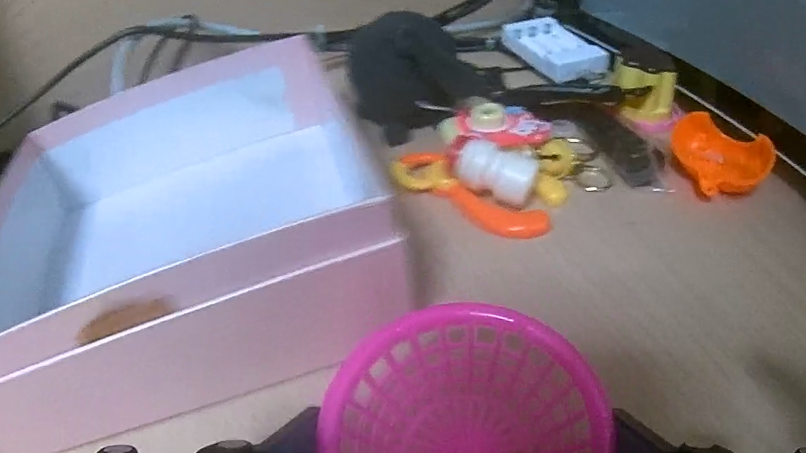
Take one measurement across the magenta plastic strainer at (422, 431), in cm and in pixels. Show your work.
Real size ≈ 7.5 cm
Edge pixels: (318, 431), (615, 431)
Apparent size = 615 - 318 = 297 px
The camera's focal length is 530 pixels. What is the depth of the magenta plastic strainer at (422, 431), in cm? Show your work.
Depth = focal length × real size / apparent size = 530 × 7.5 / 297 = 13.4 cm
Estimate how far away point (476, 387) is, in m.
0.132
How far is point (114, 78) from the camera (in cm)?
27.0
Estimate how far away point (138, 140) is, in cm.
27.6
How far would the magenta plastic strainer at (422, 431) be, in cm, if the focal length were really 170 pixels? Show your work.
Depth = focal length × real size / apparent size = 170 × 7.5 / 297 = 4.3 cm
